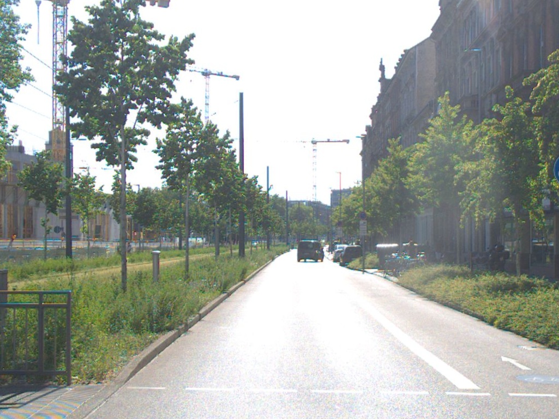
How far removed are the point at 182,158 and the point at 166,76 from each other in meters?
10.1

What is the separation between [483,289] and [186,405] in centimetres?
1632

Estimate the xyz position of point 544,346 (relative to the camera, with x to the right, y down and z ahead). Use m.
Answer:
(4.37, 2.17, 14.35)

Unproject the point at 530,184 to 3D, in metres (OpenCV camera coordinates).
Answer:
(7.35, -0.68, 25.60)

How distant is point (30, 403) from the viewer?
8279 millimetres

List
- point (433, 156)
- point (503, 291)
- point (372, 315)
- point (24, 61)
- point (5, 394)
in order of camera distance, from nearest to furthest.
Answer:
1. point (5, 394)
2. point (372, 315)
3. point (503, 291)
4. point (433, 156)
5. point (24, 61)

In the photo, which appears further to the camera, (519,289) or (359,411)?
(519,289)

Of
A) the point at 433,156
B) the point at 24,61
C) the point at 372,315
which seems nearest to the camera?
the point at 372,315

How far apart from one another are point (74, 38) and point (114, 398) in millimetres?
9076

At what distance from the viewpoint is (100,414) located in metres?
7.95

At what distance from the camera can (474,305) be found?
21301mm

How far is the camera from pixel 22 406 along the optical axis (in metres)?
8.20

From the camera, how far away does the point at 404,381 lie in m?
10.0

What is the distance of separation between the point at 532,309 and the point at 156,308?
24.4ft

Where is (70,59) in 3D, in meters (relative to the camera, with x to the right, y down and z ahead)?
(-3.69, -2.52, 15.77)

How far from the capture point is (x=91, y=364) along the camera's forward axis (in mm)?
10165

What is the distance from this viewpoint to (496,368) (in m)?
11.3

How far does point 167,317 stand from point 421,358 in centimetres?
461

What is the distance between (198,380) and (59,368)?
60.3 inches

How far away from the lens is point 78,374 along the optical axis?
10013 millimetres

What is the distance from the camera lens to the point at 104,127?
1635 cm

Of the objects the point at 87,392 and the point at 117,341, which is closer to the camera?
the point at 87,392

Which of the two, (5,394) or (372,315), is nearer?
(5,394)
